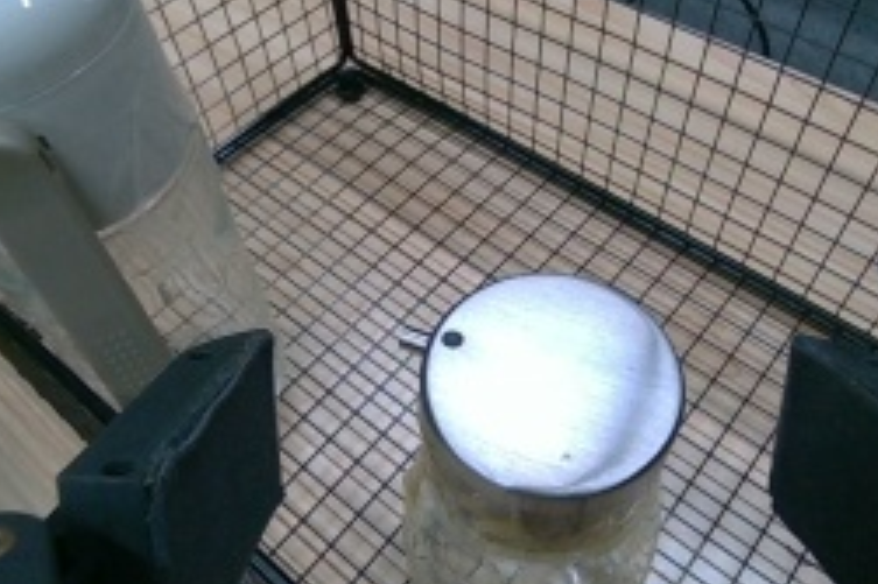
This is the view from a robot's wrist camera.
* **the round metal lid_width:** 5 cm
